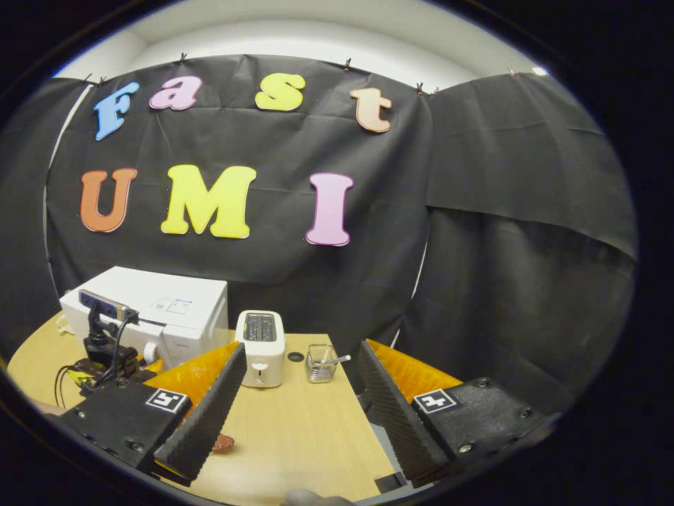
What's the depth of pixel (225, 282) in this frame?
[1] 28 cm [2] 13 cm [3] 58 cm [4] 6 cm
[3]
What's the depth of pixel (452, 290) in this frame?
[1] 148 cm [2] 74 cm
[2]
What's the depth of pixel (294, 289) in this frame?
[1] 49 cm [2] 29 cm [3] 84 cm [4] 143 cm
[3]
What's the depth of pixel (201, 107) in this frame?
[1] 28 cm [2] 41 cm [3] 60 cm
[3]
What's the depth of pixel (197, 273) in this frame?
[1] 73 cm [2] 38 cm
[1]
